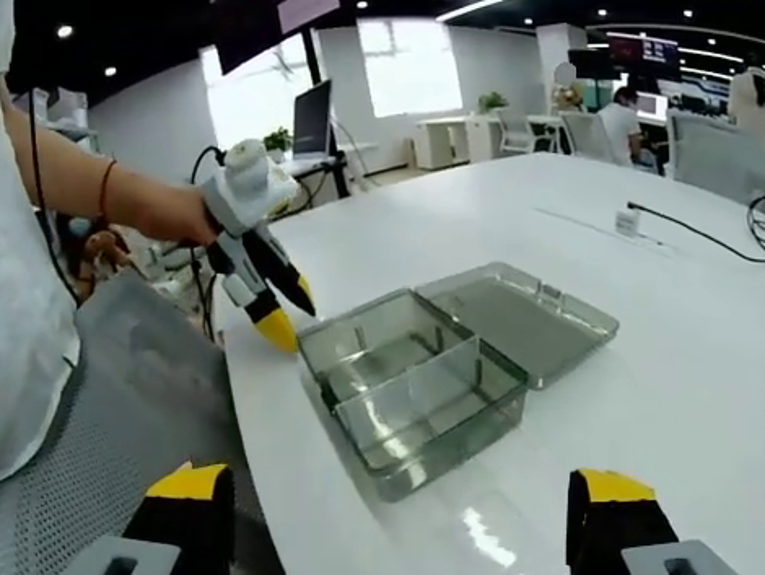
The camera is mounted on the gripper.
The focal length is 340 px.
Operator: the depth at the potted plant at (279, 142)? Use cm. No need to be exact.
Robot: 294
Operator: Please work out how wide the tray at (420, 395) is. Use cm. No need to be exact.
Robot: 11
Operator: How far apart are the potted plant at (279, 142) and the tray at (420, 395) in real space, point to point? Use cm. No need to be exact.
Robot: 348
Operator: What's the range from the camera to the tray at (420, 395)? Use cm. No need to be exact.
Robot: 24
